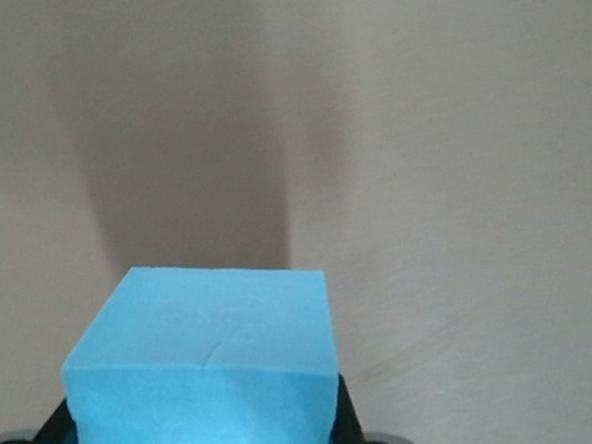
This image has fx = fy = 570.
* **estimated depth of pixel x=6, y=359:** 23.6 cm
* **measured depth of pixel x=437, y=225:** 21.8 cm
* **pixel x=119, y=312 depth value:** 13.9 cm
